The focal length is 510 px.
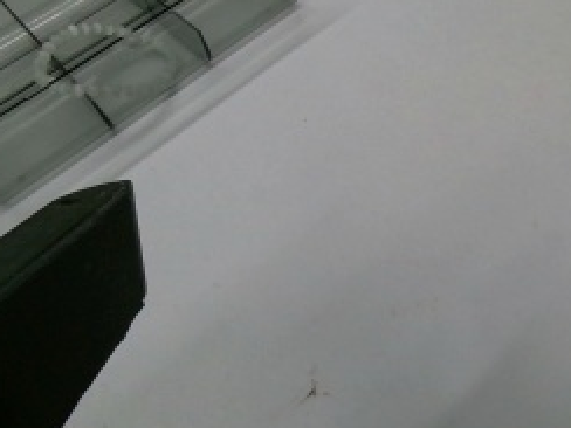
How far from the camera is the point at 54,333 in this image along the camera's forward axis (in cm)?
7.4

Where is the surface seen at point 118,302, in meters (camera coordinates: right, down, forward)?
(-0.027, 0.014, 0.088)

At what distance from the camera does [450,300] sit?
6.93 inches

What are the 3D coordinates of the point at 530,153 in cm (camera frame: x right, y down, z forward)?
(10.1, -2.5, 19.7)

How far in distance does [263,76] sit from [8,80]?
0.142m

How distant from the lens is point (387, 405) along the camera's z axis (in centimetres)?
16.4

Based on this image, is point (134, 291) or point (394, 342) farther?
point (394, 342)

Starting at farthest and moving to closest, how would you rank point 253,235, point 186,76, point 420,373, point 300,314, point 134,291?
point 186,76
point 253,235
point 300,314
point 420,373
point 134,291

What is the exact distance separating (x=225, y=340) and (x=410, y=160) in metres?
0.102

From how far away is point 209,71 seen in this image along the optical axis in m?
0.268

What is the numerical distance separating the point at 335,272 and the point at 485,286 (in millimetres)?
55

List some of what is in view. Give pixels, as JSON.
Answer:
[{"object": "bead ring", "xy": [99, 57]}]

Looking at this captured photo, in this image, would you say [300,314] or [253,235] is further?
[253,235]

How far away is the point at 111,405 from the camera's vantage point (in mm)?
189

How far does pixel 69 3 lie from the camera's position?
0.316 m

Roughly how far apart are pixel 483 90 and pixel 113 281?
189 millimetres

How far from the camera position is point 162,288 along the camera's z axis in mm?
208

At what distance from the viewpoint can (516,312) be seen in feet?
0.551
